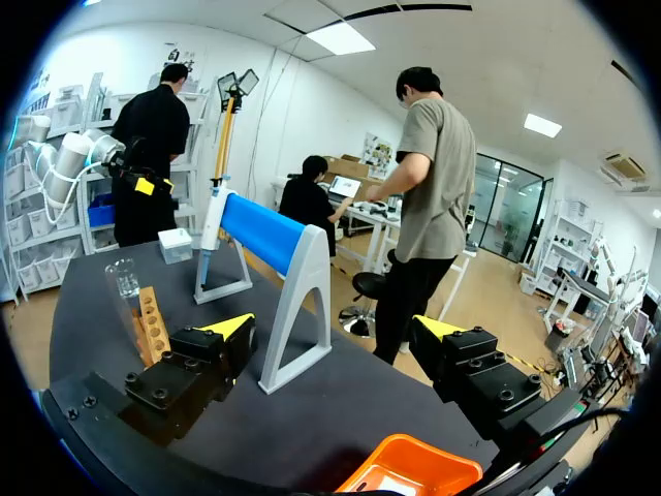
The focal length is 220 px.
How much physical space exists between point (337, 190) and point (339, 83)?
2216 mm

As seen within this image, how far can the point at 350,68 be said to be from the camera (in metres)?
2.469

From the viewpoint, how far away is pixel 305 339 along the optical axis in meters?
0.424

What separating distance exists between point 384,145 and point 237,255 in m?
4.767

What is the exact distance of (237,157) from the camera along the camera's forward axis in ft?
7.602

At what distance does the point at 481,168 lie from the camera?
4.342 meters

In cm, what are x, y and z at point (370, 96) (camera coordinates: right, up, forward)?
(68.5, 282.2, 353.6)

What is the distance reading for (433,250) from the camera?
0.785m

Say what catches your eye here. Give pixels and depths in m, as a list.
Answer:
- stand [271,233]: 0.288 m

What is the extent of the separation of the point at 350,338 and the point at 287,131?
267.0 cm

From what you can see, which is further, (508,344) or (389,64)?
(389,64)

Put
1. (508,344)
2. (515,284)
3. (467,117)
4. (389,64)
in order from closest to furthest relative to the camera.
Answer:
(508,344), (389,64), (515,284), (467,117)

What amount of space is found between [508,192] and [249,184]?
18.099 feet

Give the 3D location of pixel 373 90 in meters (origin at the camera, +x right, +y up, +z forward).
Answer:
(0.687, 2.711, 3.192)

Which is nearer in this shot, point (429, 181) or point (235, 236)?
point (235, 236)

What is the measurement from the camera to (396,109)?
155.67 inches

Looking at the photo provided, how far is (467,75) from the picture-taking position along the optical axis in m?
1.704

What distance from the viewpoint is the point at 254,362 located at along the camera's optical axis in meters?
0.337
